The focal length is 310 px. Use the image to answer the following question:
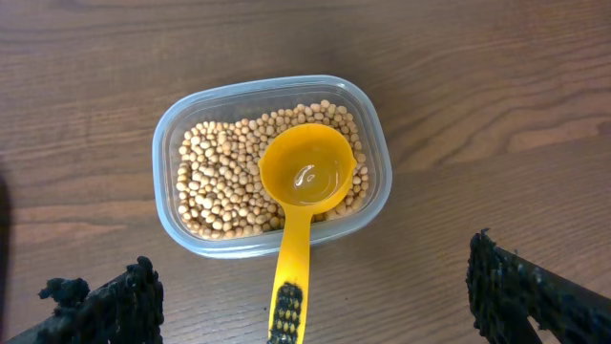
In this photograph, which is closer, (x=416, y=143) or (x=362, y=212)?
(x=362, y=212)

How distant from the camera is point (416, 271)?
271 millimetres

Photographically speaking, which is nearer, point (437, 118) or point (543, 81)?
point (437, 118)

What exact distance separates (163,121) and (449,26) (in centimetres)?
32.0

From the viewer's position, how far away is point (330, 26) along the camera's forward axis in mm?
334

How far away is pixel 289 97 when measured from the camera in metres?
0.240

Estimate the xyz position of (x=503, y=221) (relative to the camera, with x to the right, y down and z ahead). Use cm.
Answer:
(18.9, 4.8, 28.9)

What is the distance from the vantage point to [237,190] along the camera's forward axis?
0.231 m

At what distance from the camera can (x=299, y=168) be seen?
23.6cm

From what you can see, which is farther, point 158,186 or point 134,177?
point 134,177

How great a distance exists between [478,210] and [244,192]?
0.715 feet

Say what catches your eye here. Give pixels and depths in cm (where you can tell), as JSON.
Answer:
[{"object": "clear tub", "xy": [160, 166]}, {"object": "empty yellow scoop", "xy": [310, 177], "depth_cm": 23.3}]

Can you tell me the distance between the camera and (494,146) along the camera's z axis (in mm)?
310

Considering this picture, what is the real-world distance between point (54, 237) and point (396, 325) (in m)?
0.296

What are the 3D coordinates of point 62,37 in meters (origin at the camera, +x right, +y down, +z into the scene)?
(-0.241, -0.133, 0.307)

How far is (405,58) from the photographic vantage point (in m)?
0.330

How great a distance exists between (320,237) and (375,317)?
0.353 ft

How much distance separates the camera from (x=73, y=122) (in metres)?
0.285
